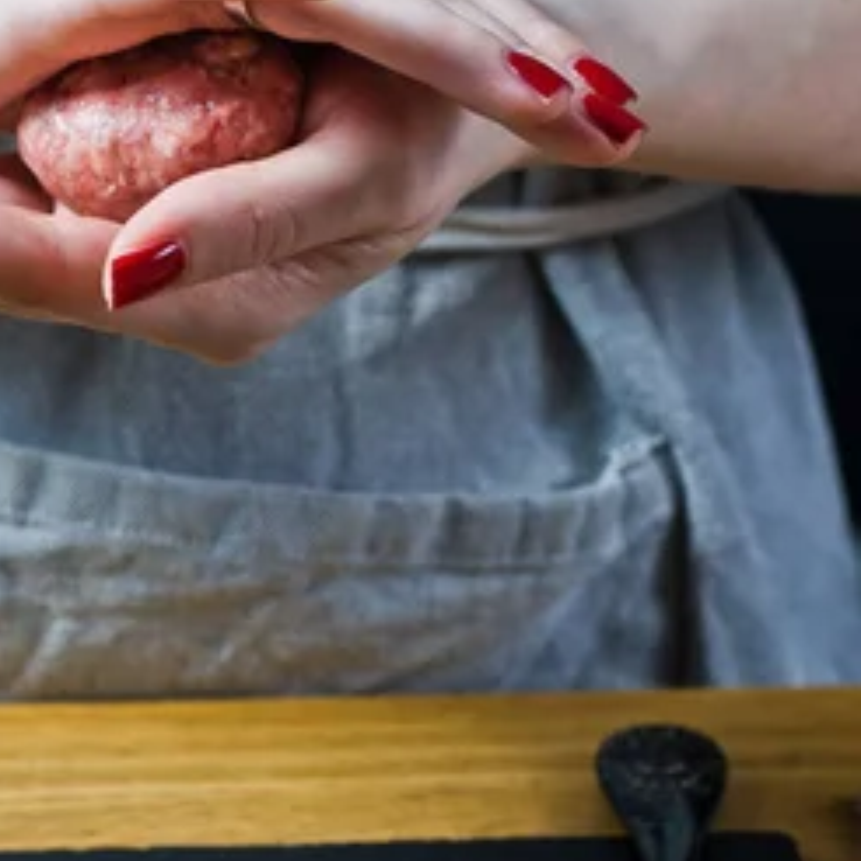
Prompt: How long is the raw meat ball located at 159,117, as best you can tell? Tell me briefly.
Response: Approximately 65 millimetres.

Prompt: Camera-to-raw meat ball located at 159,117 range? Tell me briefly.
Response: I'd say 996 millimetres.

